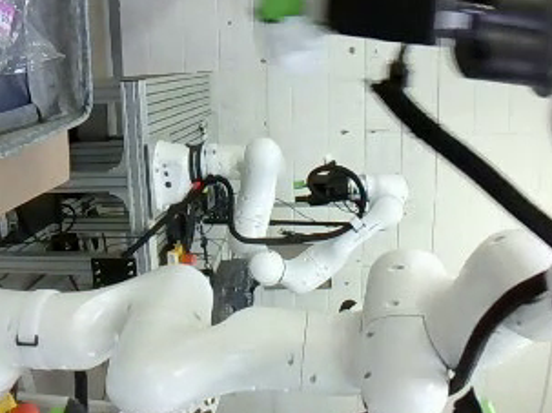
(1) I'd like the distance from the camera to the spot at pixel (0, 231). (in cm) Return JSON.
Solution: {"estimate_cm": 211.1}
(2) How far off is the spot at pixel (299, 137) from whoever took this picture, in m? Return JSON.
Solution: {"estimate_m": 3.609}
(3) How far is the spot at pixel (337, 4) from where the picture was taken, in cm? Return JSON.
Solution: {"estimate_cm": 33.1}
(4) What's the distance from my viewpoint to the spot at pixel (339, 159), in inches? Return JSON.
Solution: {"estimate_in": 141.9}
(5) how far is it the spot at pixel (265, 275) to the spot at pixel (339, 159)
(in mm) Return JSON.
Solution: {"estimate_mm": 1835}
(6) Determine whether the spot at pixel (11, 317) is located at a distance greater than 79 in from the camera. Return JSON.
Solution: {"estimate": false}
